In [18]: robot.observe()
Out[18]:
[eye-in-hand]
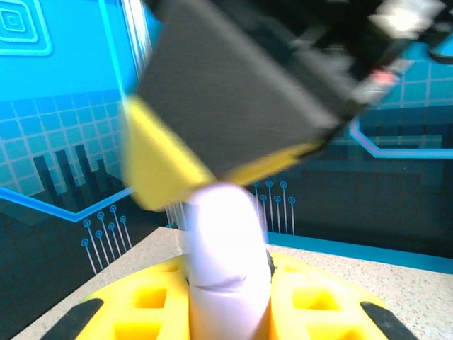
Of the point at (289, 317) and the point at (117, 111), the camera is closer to the point at (289, 317).
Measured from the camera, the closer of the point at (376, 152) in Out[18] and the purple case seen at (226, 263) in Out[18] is the purple case seen at (226, 263) in Out[18].
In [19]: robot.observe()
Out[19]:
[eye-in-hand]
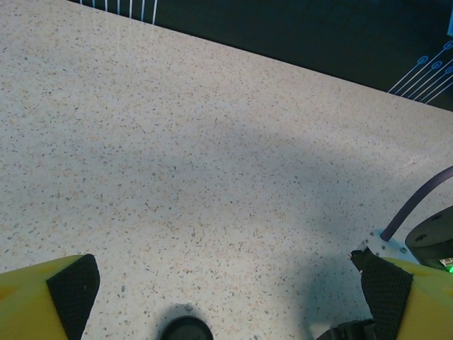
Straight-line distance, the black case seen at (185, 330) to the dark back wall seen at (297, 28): 48 cm.
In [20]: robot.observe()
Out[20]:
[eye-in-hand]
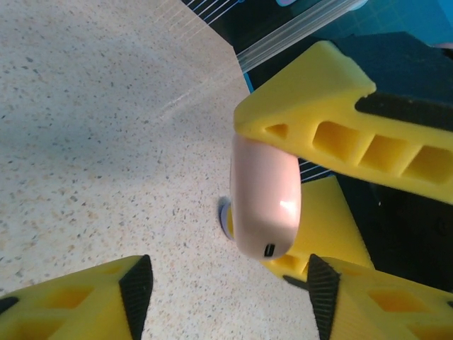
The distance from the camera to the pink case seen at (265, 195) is 8 cm.
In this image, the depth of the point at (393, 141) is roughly 7 cm.
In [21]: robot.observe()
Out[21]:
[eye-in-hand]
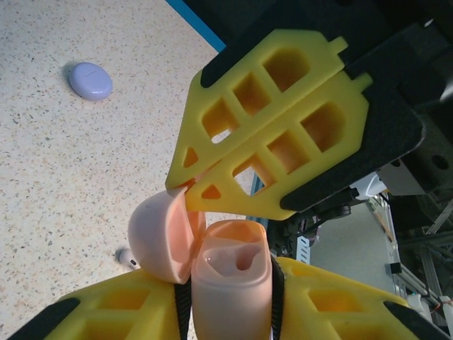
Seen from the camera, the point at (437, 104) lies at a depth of 6 cm.
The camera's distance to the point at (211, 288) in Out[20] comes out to 27 cm.
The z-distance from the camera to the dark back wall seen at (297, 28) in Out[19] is 47 cm.
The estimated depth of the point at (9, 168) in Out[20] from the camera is 16 cm.
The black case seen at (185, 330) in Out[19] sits 24 cm from the camera.
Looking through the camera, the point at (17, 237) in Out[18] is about 50 cm away.
